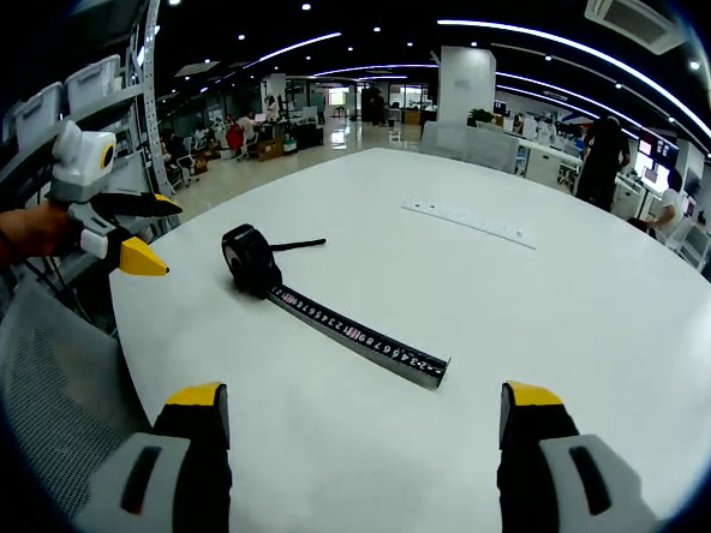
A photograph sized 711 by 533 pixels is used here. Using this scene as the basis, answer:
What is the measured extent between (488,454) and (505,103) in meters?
6.83

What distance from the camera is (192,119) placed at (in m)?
4.20

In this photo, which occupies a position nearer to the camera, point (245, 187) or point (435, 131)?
point (435, 131)

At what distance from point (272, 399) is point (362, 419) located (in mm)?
88

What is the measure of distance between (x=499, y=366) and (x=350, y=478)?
0.613 feet

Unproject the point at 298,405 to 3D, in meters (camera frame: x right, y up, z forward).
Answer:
(-0.055, -0.129, 0.209)

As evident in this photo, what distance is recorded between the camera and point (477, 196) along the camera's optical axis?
2.058 feet

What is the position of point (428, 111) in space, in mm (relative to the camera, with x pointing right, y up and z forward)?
(1589, 3549, 4826)

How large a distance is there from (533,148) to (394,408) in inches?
164.45

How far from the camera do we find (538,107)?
408.1 cm

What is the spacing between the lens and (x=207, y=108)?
4316 mm

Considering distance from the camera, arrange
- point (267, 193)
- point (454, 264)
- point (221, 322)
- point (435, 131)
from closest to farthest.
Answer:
1. point (221, 322)
2. point (454, 264)
3. point (267, 193)
4. point (435, 131)

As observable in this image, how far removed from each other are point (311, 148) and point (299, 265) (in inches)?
192.35

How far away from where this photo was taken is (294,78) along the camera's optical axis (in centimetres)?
479.7

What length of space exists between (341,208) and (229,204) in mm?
324

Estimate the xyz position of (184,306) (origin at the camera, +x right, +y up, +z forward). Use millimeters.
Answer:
(-256, -59, 313)

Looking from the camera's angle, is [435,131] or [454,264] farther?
[435,131]

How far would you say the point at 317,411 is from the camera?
20.4 centimetres

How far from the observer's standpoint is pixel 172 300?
32.4 centimetres

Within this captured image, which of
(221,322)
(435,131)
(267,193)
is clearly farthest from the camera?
(435,131)

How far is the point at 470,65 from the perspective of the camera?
3459mm

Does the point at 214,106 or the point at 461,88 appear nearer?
the point at 461,88

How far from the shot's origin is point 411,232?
0.46 metres
